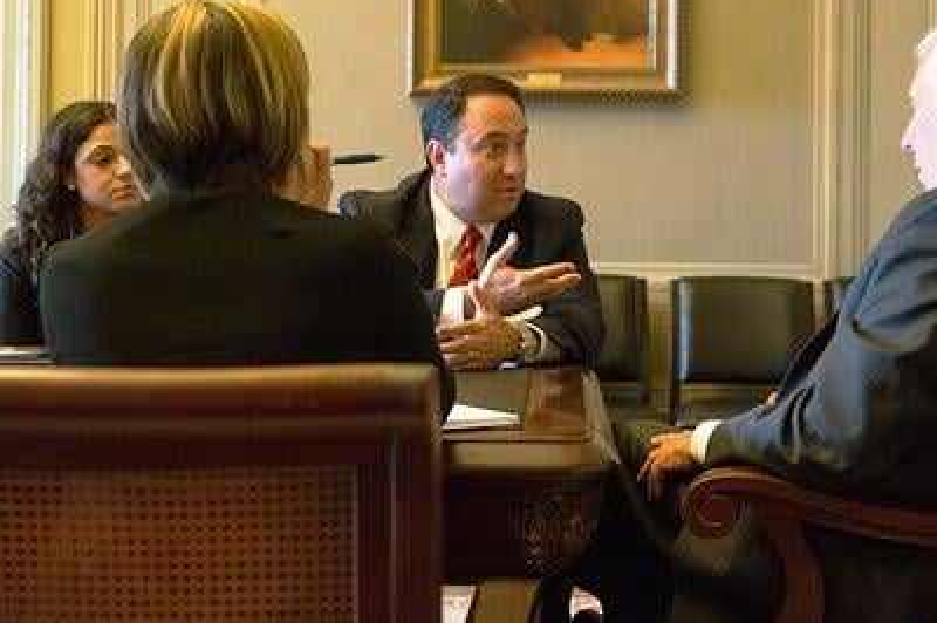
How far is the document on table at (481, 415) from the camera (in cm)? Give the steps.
Edges: (446, 418), (520, 418)
Real size ≈ 10.5 cm
Size in the image = 520 − 446 = 74 px
Focal length ≈ 1330 px
Distance from the camera = focal length × real size ÷ size in the image = 1330 × 10.5 ÷ 74 = 188.7 cm
